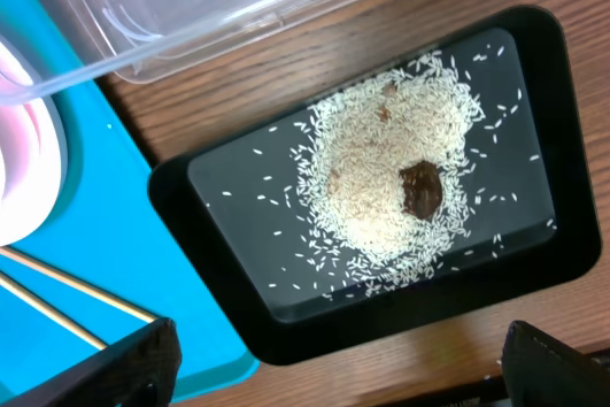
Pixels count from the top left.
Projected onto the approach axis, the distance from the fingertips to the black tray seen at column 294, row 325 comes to 185 millimetres.
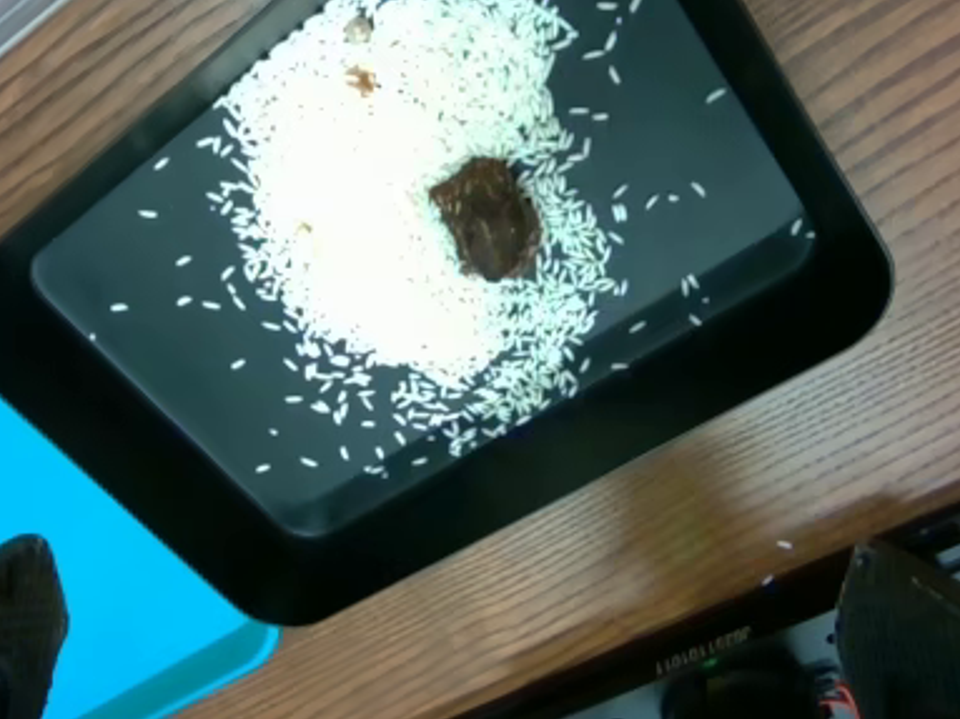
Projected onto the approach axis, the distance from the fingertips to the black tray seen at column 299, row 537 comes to 206 millimetres.
